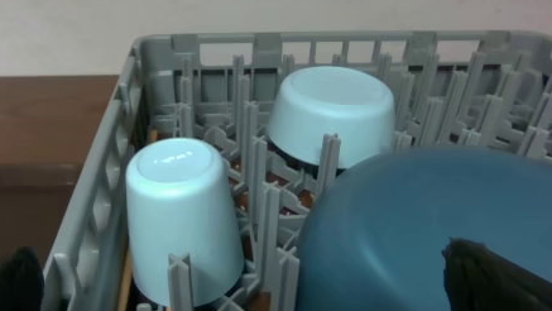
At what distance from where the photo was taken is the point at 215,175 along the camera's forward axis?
0.755ft

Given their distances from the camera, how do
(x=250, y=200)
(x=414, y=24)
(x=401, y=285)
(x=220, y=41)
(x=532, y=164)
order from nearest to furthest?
(x=401, y=285)
(x=532, y=164)
(x=250, y=200)
(x=220, y=41)
(x=414, y=24)

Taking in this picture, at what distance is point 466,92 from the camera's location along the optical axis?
51.3cm

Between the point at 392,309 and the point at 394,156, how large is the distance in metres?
0.109

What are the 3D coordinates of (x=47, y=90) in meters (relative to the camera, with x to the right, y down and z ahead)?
(-0.312, -0.088, 0.526)

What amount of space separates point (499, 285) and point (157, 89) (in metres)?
0.421

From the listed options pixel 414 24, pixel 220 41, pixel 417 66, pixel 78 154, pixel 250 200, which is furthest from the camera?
pixel 414 24

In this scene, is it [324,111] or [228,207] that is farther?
[324,111]

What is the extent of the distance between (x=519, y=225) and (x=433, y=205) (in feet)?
0.128

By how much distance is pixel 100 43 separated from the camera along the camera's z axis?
1.815 ft

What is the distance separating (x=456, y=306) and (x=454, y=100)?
45.4 centimetres

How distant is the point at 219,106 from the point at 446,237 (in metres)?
0.318

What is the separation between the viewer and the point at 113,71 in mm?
577

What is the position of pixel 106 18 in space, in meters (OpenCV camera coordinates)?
(-0.234, -0.190, 0.535)

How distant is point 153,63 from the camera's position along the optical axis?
1.456 ft

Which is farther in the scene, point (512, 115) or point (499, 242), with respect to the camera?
point (512, 115)

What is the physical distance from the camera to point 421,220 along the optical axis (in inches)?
8.66

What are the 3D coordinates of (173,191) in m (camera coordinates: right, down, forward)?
(-0.055, 0.019, 0.216)

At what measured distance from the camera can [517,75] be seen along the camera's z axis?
20.50 inches

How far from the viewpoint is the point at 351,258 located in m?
0.208

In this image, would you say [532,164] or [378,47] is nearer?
[532,164]

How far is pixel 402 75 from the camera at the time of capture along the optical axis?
1.615 ft

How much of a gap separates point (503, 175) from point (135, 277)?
226 millimetres
